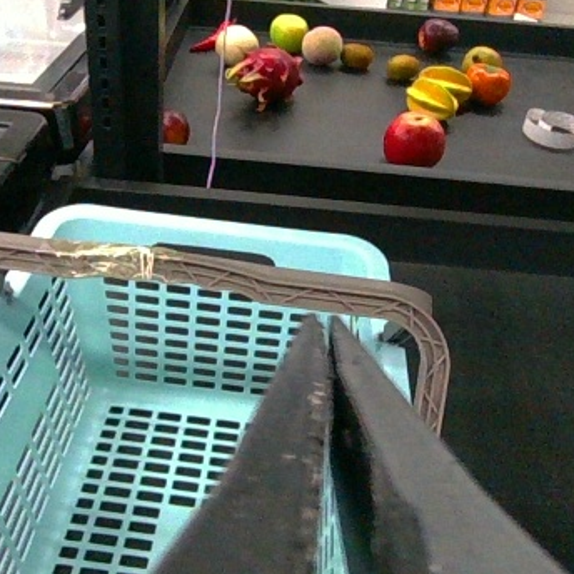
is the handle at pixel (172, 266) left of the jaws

Yes

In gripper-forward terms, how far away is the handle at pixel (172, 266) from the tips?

200 millimetres

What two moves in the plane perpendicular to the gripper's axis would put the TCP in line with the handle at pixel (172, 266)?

Left by 51 millimetres, then down by 127 millimetres

